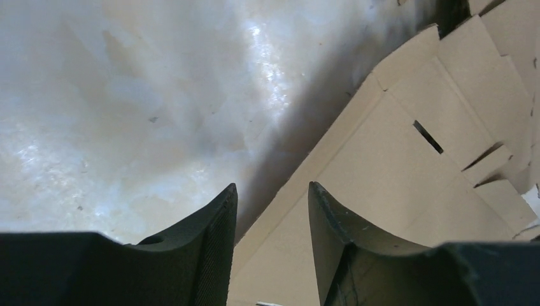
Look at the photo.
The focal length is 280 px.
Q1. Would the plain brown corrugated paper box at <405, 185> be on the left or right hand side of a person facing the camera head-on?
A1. Left.

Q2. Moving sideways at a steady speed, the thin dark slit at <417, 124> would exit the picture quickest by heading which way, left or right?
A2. Right.

